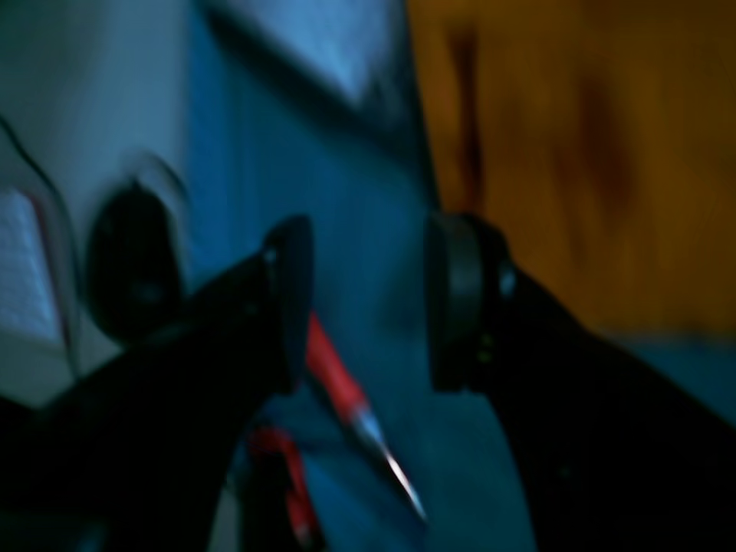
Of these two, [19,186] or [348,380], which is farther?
[19,186]

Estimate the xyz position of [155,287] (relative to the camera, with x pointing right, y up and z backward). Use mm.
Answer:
(-124, -7, -248)

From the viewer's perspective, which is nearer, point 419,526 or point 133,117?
point 419,526

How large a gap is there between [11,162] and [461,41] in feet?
1.272

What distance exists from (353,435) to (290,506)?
63 mm

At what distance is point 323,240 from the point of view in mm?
198

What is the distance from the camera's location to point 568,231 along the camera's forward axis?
141mm

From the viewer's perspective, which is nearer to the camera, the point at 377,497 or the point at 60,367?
the point at 377,497

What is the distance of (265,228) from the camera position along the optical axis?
0.706 feet

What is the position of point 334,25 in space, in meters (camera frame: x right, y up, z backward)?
(-0.012, 0.095, -0.159)

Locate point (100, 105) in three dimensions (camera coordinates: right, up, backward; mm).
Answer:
(-176, 112, -280)

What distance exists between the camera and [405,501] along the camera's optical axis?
0.191 meters

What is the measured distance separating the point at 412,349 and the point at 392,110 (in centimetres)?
9.9

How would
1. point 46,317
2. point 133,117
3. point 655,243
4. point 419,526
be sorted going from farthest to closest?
point 46,317 > point 133,117 > point 419,526 > point 655,243

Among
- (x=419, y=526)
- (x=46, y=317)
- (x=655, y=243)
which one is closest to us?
(x=655, y=243)

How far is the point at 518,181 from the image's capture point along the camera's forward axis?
0.147 m

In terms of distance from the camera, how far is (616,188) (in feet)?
0.435

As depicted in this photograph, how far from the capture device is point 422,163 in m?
0.168

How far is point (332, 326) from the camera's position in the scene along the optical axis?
0.660ft

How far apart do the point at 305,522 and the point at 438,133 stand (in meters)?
0.200

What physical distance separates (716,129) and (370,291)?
0.435 feet

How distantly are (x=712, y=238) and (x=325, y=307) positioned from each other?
0.494 feet

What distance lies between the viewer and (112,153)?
279 mm
